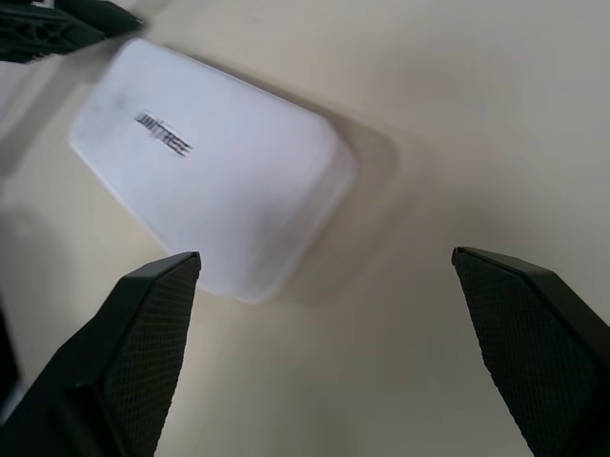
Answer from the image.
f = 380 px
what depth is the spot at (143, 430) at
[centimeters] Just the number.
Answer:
6.5
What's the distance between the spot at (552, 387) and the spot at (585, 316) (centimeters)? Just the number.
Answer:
1.3
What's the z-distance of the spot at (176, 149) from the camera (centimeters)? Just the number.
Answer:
18.2
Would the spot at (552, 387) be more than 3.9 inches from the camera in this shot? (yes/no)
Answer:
no
